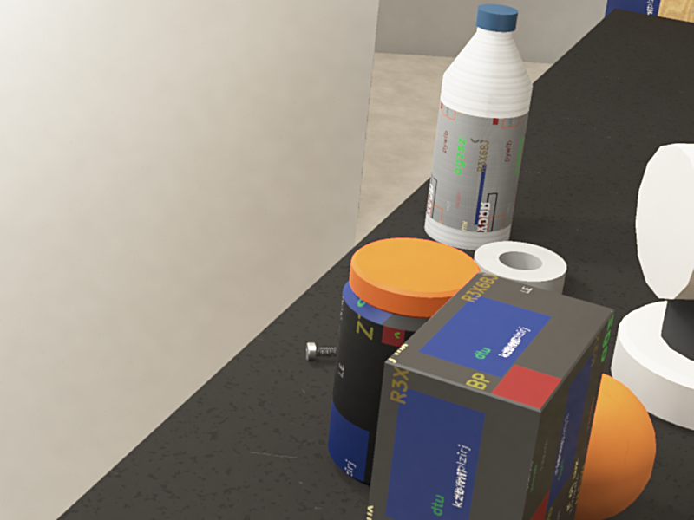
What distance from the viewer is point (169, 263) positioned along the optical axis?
1.490 meters

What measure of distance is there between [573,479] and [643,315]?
0.299 meters

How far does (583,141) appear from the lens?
125.8cm

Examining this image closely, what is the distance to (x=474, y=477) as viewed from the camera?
0.495 m

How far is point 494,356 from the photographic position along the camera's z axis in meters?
0.506

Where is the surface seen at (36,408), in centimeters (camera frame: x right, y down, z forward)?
(-30.7, 14.7, 129.4)

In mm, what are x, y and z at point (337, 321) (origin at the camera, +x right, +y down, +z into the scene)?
(-7, 41, 880)

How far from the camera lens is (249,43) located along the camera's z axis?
5.069 ft

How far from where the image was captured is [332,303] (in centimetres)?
90.3

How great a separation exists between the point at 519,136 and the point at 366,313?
354 millimetres

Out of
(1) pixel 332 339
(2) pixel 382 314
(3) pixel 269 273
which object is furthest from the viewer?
(3) pixel 269 273

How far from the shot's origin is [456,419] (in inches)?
19.29

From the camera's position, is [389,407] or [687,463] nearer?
[389,407]

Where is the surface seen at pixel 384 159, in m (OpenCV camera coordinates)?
(0.088, -0.234, 3.058)

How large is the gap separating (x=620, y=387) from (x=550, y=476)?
0.569 ft

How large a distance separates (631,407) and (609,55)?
0.945 m

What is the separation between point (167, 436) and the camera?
0.737m

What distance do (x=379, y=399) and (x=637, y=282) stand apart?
364 millimetres

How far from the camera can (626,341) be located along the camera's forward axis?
2.683ft

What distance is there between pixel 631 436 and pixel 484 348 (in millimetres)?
183

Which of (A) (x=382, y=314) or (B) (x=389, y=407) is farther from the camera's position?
(A) (x=382, y=314)

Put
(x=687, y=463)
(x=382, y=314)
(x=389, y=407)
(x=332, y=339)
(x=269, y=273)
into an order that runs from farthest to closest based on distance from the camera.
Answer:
1. (x=269, y=273)
2. (x=332, y=339)
3. (x=687, y=463)
4. (x=382, y=314)
5. (x=389, y=407)

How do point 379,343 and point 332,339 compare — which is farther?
point 332,339
